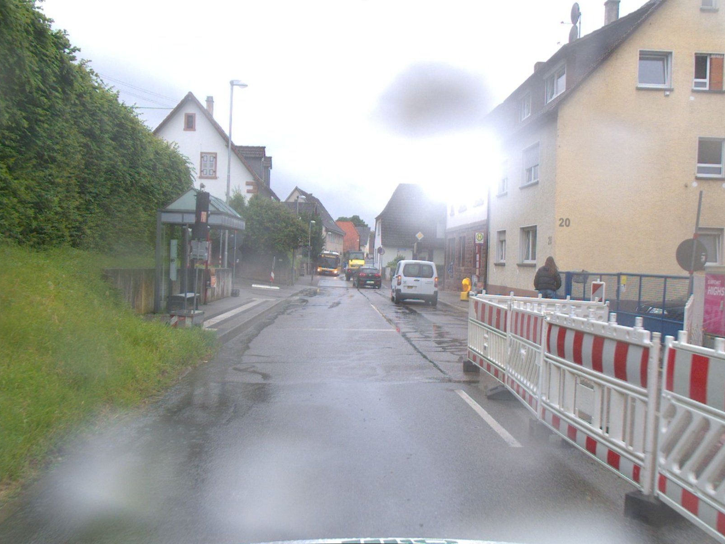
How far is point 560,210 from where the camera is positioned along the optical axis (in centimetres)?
2437

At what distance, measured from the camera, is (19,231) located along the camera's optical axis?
1406 centimetres

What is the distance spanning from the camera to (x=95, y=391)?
734cm

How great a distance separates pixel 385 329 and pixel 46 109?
8.72 metres

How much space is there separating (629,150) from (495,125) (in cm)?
1437

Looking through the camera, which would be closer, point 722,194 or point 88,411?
point 88,411

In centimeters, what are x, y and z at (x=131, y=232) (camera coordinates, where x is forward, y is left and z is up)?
(2284, 723, 117)

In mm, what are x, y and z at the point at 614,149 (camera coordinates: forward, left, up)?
(24379, -8392, 3877)

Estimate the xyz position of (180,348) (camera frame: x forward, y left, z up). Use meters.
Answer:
(10.91, 2.72, -1.09)

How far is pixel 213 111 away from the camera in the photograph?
53.0m

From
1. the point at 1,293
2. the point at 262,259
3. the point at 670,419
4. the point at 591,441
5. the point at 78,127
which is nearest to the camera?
the point at 670,419

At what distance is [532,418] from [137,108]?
1646cm

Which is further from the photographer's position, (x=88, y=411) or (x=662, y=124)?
(x=662, y=124)

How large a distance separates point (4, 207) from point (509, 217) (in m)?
21.4

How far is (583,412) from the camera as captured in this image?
5.81 m

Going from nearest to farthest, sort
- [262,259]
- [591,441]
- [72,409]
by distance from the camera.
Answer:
[591,441] < [72,409] < [262,259]

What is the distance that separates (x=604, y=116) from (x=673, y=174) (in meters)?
2.94

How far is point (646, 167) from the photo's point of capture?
2444cm

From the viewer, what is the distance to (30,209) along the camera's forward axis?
1471 cm

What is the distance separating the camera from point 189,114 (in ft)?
159

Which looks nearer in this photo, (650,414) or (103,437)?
(650,414)

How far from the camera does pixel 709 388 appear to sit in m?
4.07

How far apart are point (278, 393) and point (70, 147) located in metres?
9.64
